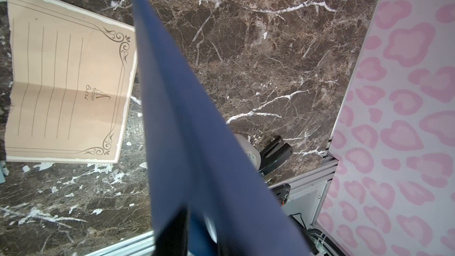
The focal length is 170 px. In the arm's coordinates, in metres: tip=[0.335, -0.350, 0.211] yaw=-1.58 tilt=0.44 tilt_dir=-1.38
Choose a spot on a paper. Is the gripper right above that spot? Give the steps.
Paper: pixel (75, 48)
Where the gripper would land: (148, 92)
Gap right in the picture: about -0.078 m
Gap up in the picture: about 0.063 m
Picture right, in the arm's axes = (cos(yaw), sin(yaw)) = (cos(-1.58), sin(-1.58)) = (-0.009, -1.000)
Picture up, in the arm's axes = (-sin(yaw), cos(yaw)) = (1.000, -0.009)
Move = gap right * picture right + gap up * picture up = -0.078 * (-0.009, -1.000) + 0.063 * (1.000, -0.009) = (0.064, 0.077) m
Goal = tip + move = (0.335, -0.350) + (0.064, 0.077) = (0.399, -0.273) m
Distance to move = sqrt(0.064^2 + 0.077^2) = 0.100 m
Lined up (within 0.02 m)? 0.100 >= 0.02, so no
